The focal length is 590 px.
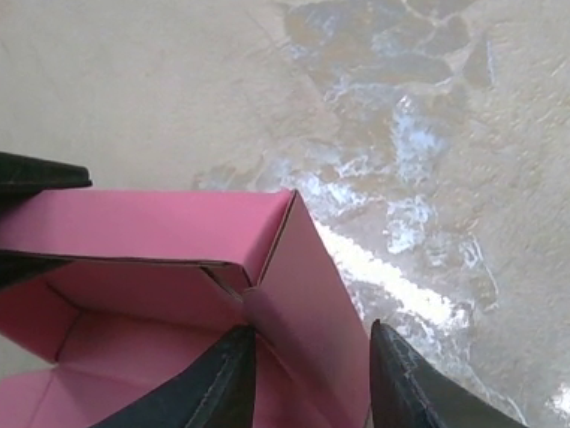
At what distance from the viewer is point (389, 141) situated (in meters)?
0.210

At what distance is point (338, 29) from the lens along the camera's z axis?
0.244m

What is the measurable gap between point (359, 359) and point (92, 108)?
187 millimetres

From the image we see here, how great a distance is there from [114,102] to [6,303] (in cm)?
11.6

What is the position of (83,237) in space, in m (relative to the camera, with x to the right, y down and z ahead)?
(-0.044, 0.005, 0.131)

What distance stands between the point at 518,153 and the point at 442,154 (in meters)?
0.025

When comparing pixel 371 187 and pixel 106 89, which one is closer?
pixel 371 187

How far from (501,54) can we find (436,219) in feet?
0.216

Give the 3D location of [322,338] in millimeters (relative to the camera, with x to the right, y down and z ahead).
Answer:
(9, 31, 142)

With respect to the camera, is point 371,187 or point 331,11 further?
point 331,11

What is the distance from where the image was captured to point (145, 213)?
0.129m

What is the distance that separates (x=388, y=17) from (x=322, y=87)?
3.8 centimetres

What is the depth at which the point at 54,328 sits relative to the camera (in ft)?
0.714

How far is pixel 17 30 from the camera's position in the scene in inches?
13.50

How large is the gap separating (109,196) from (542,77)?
0.477ft

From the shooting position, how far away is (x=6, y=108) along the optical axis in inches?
12.35

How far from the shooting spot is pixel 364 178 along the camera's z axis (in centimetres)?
20.7

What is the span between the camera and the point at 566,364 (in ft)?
0.505

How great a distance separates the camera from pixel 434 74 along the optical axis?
215mm

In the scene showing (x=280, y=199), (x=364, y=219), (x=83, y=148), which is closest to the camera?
(x=280, y=199)

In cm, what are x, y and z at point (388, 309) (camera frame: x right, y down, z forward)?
(3.2, 3.0, 18.2)

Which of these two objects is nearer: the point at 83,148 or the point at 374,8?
the point at 374,8

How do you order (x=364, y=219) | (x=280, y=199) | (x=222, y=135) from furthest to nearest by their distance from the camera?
(x=222, y=135) > (x=364, y=219) > (x=280, y=199)
